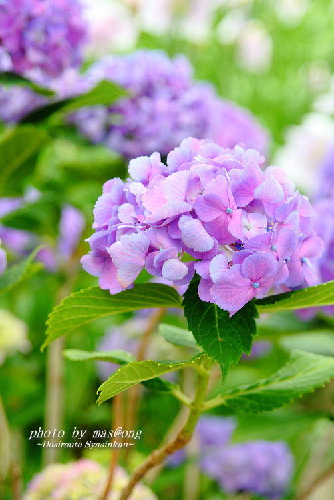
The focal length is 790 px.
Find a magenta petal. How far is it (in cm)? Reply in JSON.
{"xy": [129, 257], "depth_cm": 48.7}
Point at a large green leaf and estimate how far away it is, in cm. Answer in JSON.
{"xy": [106, 306], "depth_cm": 52.4}
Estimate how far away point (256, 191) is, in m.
0.490
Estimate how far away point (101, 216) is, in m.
0.526
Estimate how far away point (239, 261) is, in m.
0.482
